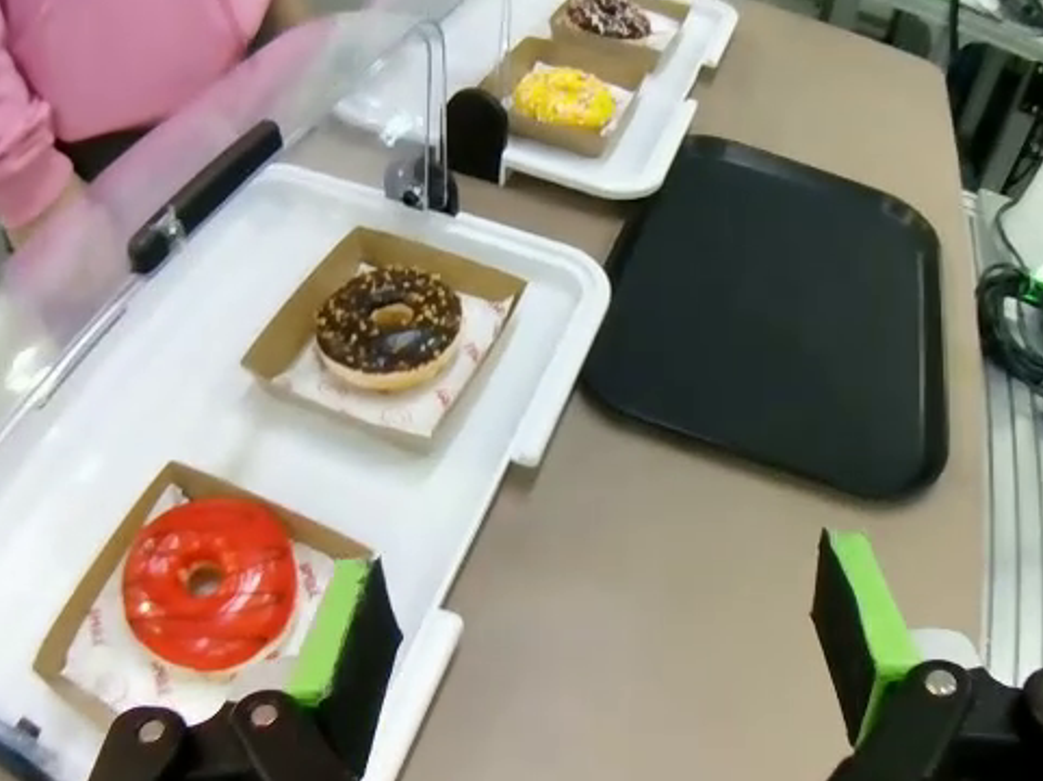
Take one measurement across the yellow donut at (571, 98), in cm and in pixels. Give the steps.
True span ≈ 9.0 cm
Edge pixels: (517, 88), (615, 105)
Span in pixels = √((615 − 517)² + (105 − 88)²) = 99 px
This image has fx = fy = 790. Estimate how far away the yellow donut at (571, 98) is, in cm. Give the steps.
Distance from the camera = focal length × true span / span in pixels = 790 × 9.0 / 99 = 71.8 cm
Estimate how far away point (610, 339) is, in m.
0.537
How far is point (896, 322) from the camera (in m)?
0.588
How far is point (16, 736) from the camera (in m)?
0.236
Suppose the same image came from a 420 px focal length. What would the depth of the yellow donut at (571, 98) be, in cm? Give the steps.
Distance from the camera = focal length × true span / span in pixels = 420 × 9.0 / 99 = 38.2 cm
